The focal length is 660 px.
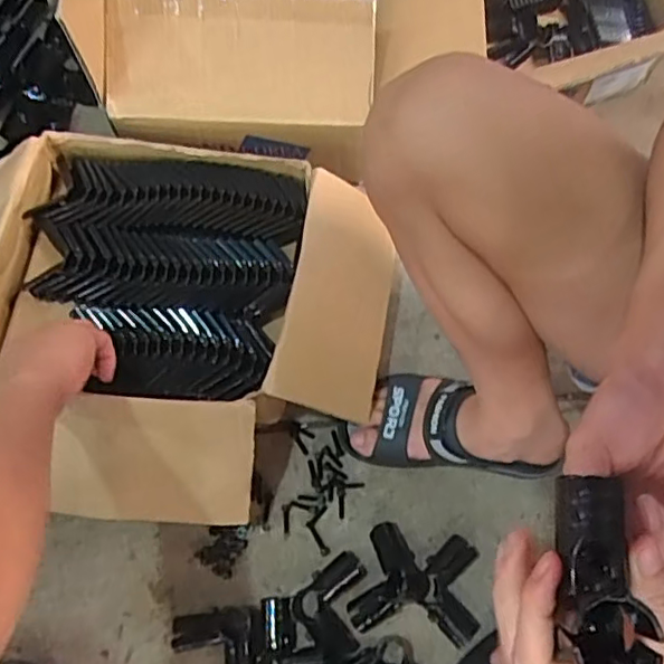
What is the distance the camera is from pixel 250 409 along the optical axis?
667mm

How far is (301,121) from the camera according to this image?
2.460 ft

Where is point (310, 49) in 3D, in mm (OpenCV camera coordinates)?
(-24, -317, 733)

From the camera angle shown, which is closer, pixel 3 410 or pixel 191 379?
pixel 3 410

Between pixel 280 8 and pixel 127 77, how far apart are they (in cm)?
18.5

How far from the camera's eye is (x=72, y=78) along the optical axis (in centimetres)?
93.5

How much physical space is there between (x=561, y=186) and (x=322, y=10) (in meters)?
0.419

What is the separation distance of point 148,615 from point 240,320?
0.330 meters

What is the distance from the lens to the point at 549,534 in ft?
2.439

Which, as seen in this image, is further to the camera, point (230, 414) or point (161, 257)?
point (161, 257)

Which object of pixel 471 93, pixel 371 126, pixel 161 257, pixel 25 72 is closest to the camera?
pixel 471 93

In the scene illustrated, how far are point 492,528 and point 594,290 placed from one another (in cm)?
35.8

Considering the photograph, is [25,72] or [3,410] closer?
[3,410]

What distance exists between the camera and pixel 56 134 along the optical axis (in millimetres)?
768

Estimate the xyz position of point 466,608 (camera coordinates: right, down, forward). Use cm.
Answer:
(14.6, 29.8, 71.6)

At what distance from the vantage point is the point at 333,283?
72.4cm

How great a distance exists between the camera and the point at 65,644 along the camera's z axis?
0.730 meters

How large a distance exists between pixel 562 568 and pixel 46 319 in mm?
568

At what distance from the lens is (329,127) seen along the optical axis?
2.459 feet

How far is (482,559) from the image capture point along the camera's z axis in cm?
72.7

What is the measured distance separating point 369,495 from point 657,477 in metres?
0.438

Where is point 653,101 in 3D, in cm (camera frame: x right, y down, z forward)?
(47.0, -33.7, 91.8)

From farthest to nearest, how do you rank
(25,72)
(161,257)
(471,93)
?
(25,72), (161,257), (471,93)
